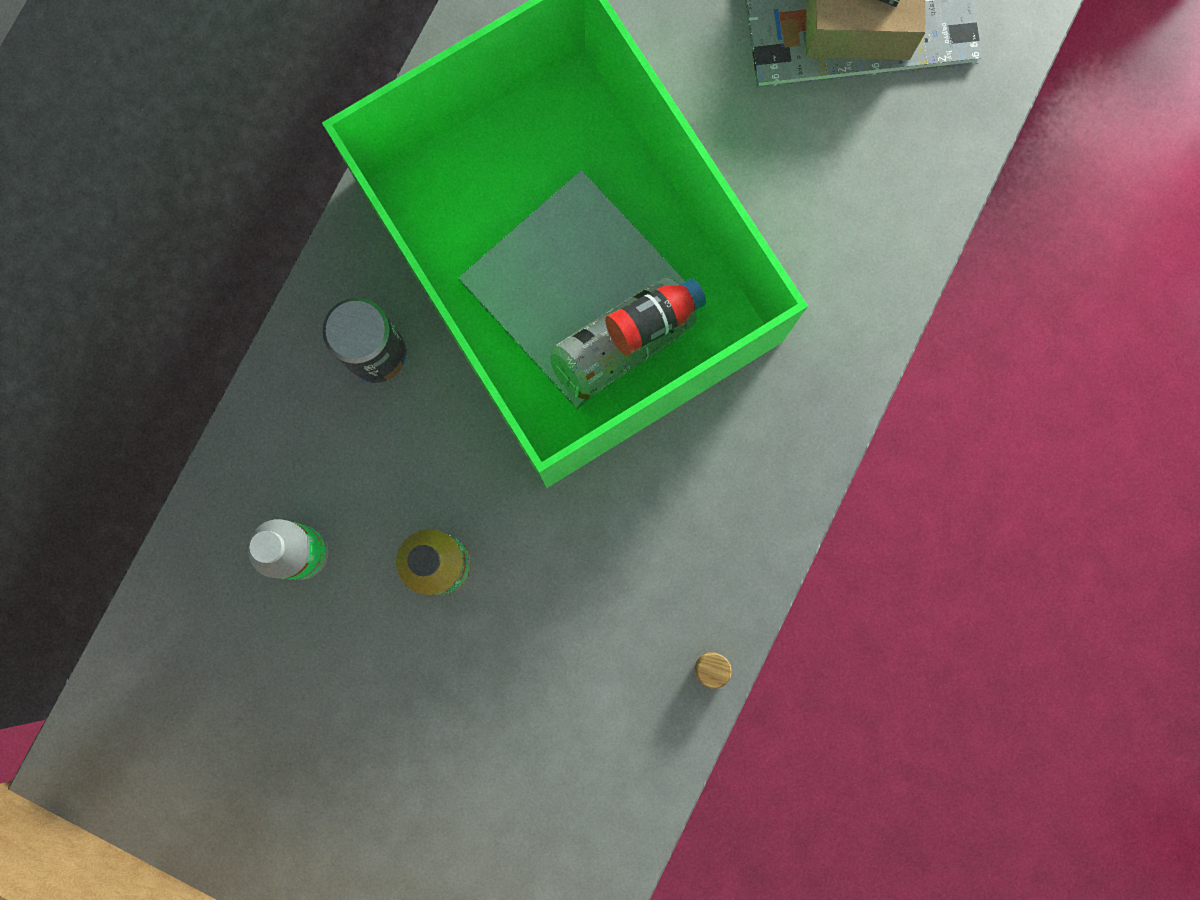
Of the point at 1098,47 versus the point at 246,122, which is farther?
the point at 1098,47

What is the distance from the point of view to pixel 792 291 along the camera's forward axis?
3.982 feet

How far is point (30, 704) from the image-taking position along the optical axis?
1617 millimetres

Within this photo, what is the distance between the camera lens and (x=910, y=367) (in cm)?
230.5

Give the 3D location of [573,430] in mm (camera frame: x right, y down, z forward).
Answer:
(-28, -21, 1366)

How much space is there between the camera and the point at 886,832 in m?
2.209

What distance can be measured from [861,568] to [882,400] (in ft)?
3.087

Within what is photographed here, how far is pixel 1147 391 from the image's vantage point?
2301mm

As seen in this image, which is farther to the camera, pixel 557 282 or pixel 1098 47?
pixel 1098 47

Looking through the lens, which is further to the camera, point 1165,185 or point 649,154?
point 1165,185

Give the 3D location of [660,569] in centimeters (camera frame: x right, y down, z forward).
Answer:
(6.4, 12.7, 135.2)

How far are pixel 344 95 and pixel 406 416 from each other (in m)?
0.518

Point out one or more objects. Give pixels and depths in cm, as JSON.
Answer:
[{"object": "bottle", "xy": [654, 315], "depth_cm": 123.9}]

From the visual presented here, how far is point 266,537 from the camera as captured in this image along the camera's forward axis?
1.209 m

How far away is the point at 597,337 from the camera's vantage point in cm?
127.1

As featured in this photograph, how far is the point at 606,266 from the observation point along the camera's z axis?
1367 millimetres

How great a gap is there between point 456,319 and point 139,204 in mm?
339

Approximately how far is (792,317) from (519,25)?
399 millimetres
